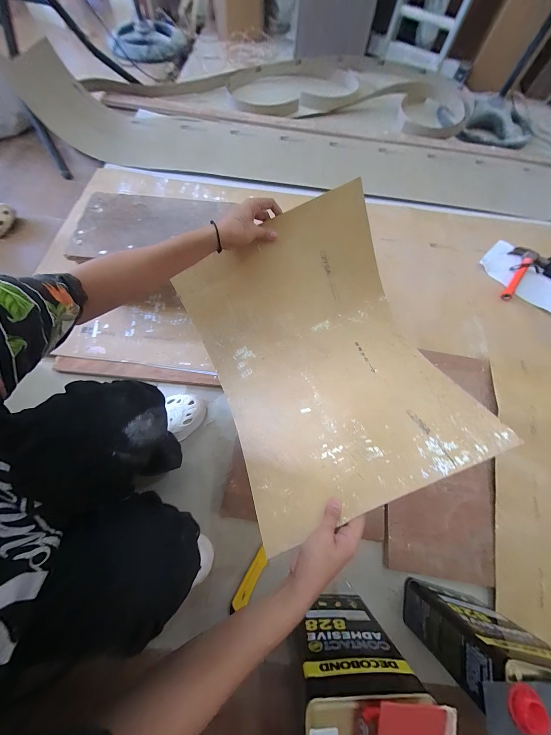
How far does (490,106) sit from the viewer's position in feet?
3.954

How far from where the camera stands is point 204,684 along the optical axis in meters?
0.246

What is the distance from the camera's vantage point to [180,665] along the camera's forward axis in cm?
26.2

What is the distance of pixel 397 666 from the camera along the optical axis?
348 millimetres

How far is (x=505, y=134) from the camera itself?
3.952 feet

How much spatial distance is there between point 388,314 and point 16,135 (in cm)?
158.4

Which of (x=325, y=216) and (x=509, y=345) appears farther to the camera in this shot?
(x=509, y=345)

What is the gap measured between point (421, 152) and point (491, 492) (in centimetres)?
139.4

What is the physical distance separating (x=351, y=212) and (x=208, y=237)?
0.267 metres

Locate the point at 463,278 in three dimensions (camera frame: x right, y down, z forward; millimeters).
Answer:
(663, -315, 852)

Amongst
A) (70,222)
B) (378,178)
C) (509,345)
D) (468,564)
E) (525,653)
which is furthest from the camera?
(378,178)

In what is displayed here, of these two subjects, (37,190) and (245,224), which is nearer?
(245,224)

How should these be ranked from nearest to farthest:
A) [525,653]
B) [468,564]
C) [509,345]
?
1. [525,653]
2. [468,564]
3. [509,345]

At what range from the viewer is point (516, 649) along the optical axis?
0.355 meters

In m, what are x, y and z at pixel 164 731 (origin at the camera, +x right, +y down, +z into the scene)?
(-0.104, 0.342, 0.227)

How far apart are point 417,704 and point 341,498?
9.05 inches

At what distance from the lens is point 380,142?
1106 millimetres

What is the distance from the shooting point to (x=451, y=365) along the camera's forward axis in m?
0.708

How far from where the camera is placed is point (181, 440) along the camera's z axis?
2.034 ft

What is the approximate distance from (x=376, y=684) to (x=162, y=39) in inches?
95.08

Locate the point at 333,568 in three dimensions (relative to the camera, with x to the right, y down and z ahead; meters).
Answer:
(0.069, 0.242, 0.292)

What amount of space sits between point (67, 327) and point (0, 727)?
37.7 centimetres

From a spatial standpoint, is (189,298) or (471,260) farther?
(471,260)
